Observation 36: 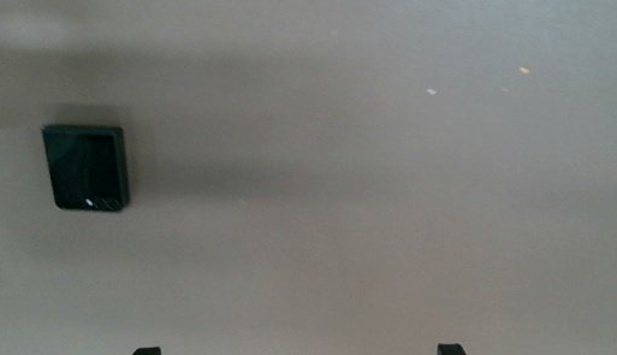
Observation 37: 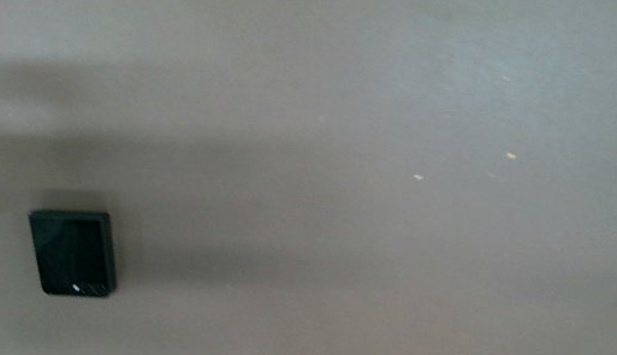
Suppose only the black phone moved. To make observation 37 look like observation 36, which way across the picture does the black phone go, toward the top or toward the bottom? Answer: toward the top
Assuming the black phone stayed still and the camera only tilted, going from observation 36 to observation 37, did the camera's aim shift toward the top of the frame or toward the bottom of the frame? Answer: toward the top of the frame
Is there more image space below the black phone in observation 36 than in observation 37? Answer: yes
